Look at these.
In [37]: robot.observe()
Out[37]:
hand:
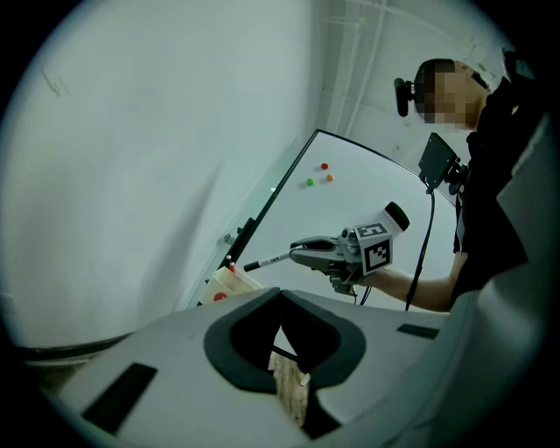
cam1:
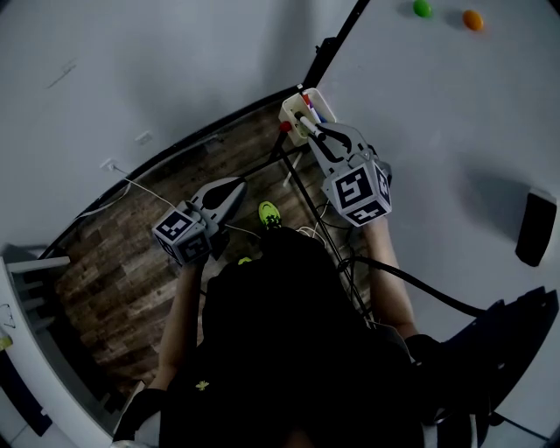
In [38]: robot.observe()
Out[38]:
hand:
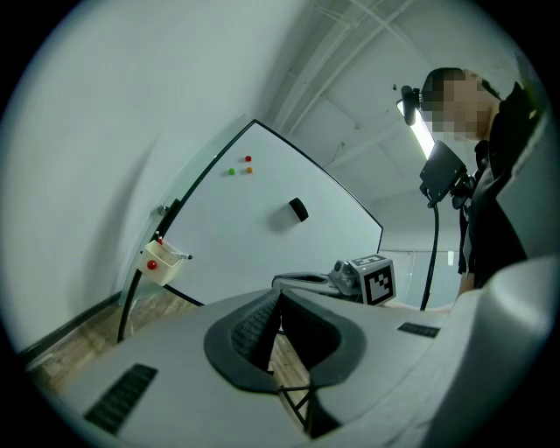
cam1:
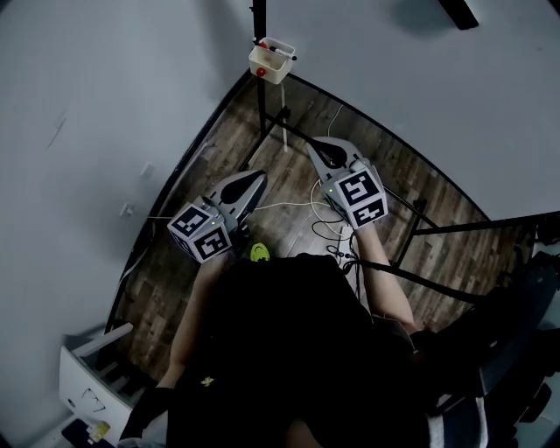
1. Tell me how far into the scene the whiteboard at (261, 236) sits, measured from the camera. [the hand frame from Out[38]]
0.548 m
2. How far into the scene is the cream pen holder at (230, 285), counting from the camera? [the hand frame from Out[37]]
0.320 m
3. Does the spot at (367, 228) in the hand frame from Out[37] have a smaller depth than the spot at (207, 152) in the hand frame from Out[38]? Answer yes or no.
yes
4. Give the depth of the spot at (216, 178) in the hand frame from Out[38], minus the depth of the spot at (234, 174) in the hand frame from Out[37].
-0.360 m
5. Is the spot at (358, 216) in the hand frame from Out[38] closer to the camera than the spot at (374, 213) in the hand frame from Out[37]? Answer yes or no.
no
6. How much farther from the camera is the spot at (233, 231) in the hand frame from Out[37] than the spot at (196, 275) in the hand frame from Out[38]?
0.723 m
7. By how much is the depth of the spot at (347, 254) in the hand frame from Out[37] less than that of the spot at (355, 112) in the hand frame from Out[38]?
1.435 m
